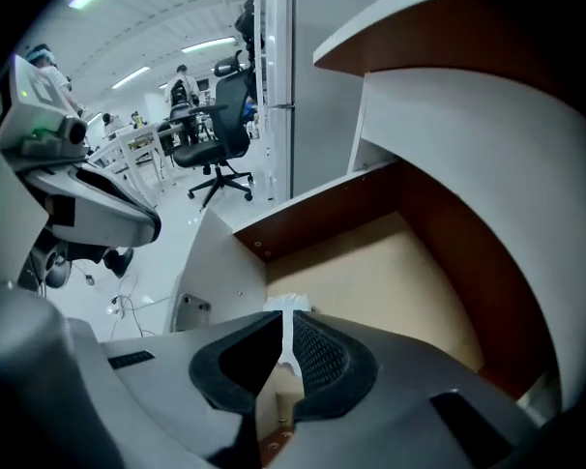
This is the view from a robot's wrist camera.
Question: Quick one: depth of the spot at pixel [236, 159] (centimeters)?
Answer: 191.2

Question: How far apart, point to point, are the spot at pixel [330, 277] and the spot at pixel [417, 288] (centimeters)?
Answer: 12.4

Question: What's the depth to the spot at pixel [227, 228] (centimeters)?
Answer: 21.8

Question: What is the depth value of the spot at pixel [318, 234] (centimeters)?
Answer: 24.3

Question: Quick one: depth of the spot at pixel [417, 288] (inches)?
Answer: 6.0

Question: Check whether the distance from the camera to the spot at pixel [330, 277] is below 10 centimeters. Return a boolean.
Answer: False

